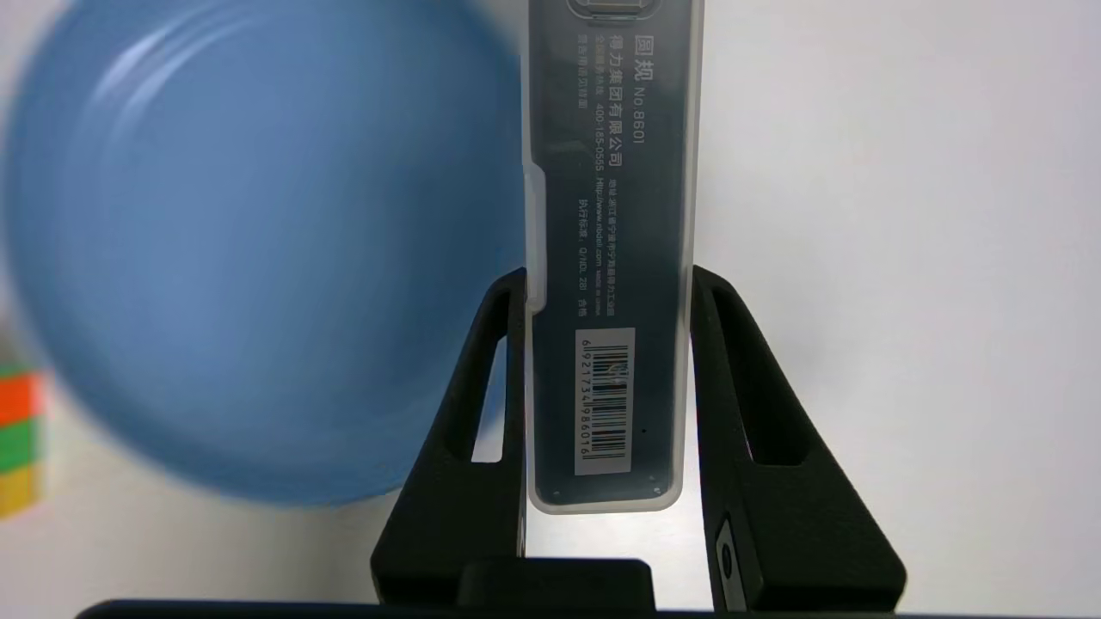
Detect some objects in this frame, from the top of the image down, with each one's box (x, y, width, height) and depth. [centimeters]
1. blue plate: [3, 0, 520, 504], 21.7 cm
2. multicolored block: [0, 368, 40, 150], 21.4 cm

